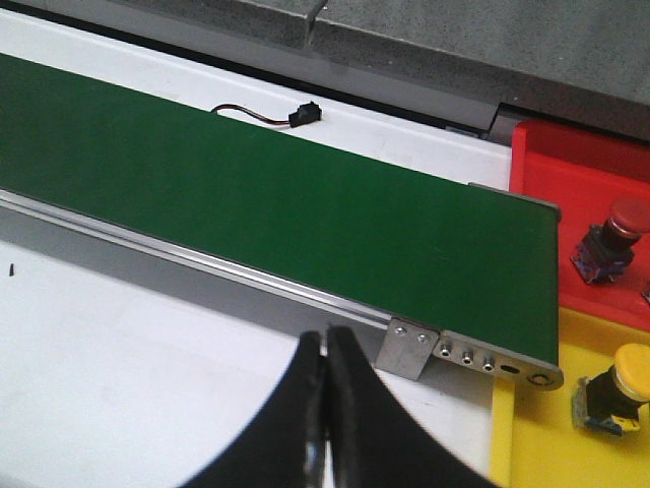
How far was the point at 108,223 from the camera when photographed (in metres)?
0.362

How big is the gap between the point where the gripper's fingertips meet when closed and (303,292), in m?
0.228

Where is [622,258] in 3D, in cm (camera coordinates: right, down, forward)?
(25.4, 2.2, 42.8)

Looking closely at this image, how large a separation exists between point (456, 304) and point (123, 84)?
461 millimetres

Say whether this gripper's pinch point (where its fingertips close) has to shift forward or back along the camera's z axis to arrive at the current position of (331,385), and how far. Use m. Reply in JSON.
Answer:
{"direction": "back", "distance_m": 0.027}

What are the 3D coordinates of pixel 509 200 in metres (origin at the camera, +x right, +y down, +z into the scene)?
(0.156, -0.026, 0.418)

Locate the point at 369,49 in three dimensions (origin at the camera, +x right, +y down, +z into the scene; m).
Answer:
(0.051, -0.199, 0.546)

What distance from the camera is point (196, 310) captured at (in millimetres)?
401

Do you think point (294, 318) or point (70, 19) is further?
point (70, 19)

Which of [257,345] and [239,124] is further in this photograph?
[239,124]

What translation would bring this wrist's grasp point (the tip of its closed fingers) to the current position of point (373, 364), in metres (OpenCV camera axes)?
(0.036, 0.069, 0.269)

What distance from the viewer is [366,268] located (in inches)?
14.06

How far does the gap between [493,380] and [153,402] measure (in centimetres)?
25.0

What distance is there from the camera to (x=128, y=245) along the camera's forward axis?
36.7 centimetres

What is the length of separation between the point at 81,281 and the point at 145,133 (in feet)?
0.437

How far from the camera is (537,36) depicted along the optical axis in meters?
0.563

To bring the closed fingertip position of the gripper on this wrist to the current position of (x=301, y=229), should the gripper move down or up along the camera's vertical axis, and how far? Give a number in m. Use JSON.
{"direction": "up", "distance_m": 0.034}

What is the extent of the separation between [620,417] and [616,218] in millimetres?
159

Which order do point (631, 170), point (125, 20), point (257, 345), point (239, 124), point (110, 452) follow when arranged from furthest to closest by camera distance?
point (125, 20) → point (631, 170) → point (239, 124) → point (257, 345) → point (110, 452)

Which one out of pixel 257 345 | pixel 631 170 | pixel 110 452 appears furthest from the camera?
pixel 631 170

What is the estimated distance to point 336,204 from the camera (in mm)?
396

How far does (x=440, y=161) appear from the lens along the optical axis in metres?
0.552

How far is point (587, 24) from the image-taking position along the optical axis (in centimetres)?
59.6

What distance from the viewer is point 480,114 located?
0.576 m

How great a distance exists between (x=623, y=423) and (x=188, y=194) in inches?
13.59

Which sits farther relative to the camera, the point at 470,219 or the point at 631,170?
the point at 631,170

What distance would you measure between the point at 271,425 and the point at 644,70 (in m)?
0.613
